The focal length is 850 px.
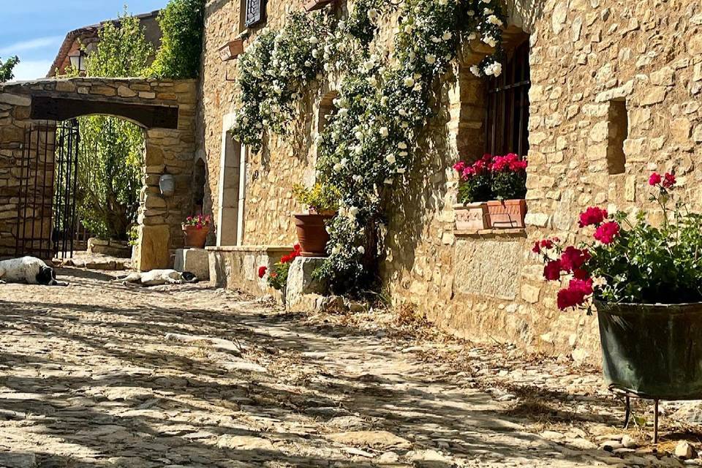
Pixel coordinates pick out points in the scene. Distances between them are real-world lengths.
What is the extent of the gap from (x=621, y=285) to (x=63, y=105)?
11343 millimetres

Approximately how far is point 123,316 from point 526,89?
3.69m

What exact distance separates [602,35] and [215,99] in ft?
30.3

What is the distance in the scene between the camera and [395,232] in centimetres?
748

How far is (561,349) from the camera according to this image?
16.6 feet

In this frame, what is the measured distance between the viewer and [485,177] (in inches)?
238

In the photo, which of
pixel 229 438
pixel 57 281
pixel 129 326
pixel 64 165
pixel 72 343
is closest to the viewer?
pixel 229 438

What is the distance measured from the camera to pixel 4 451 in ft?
8.61

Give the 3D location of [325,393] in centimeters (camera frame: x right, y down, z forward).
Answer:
(-13, 80, 426)

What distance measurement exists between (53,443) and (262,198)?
8510 millimetres

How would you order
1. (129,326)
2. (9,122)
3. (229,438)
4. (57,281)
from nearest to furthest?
(229,438)
(129,326)
(57,281)
(9,122)

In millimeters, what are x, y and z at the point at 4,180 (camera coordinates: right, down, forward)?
(-5106, -780, 12445)

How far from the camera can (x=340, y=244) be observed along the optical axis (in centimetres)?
771

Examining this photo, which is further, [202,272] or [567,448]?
[202,272]

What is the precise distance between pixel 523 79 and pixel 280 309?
343 cm

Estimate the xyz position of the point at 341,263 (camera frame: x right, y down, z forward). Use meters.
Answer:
(-0.09, 0.27, 7.69)

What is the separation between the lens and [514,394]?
14.1 ft

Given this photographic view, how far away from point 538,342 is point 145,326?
2.91m

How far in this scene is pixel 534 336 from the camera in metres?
5.38

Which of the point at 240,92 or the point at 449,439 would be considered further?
the point at 240,92

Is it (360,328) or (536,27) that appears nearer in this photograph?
(536,27)

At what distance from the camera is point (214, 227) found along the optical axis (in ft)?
43.0

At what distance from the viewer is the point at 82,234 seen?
1947 cm
